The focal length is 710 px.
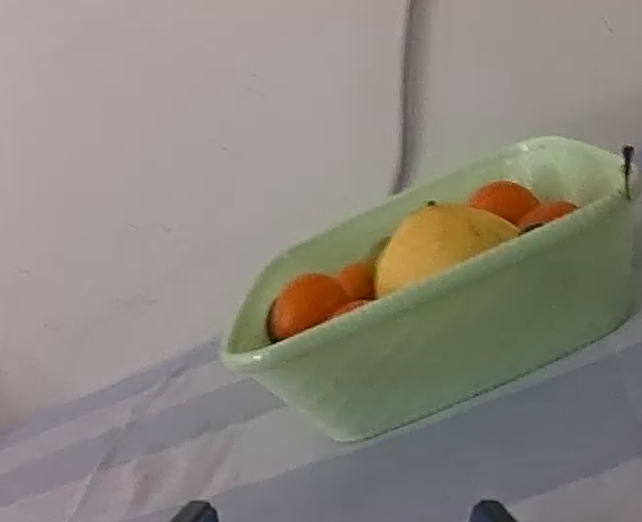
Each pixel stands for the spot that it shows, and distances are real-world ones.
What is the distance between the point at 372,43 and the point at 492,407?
0.301 meters

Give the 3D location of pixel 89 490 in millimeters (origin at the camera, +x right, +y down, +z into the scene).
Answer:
(-125, 120, 355)

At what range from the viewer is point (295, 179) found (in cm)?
50.7

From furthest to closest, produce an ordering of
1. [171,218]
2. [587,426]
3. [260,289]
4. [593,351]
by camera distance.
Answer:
[171,218], [260,289], [593,351], [587,426]

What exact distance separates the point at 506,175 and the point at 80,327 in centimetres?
36.4

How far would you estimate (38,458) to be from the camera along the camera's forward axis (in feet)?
1.498

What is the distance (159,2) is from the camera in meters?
0.475

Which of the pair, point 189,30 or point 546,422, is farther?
point 189,30

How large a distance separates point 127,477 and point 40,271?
0.862 feet

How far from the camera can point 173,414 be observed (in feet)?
1.333

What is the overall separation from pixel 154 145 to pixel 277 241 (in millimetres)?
114

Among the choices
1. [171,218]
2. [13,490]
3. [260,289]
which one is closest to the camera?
[260,289]

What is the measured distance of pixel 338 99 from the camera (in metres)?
0.485

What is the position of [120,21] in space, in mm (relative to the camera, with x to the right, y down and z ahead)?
(-142, -174, 482)

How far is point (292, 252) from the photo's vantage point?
1.306ft

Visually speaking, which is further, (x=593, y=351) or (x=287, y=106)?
(x=287, y=106)

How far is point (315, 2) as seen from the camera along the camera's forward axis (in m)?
0.465

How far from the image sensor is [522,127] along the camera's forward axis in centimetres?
47.6

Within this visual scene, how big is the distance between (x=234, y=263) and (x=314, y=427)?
0.818 feet

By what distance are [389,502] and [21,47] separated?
1.442ft

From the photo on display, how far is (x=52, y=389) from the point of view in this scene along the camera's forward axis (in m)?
0.587

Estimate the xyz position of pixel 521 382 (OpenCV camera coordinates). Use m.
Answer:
(0.073, 0.043, 0.251)

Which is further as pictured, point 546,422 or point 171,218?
point 171,218
